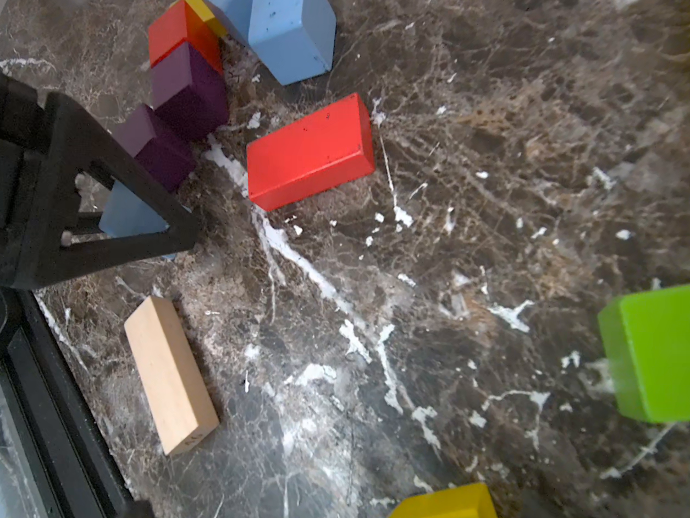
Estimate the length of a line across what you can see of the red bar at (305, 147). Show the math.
Physical size ≈ 3.3 cm
Edges: (295, 121), (323, 191)
Size in pixels = sqrt((323 - 295)^2 + (191 - 121)^2) = 75 px
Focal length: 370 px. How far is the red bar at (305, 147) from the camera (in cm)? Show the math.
Depth = focal length * physical size / size in pixels = 370 * 3.3 / 75 = 16.3 cm
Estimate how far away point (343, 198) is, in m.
0.172
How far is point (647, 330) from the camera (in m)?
0.091
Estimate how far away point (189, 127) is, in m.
0.214
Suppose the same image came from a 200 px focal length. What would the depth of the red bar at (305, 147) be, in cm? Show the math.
Depth = focal length * physical size / size in pixels = 200 * 3.3 / 75 = 8.8 cm
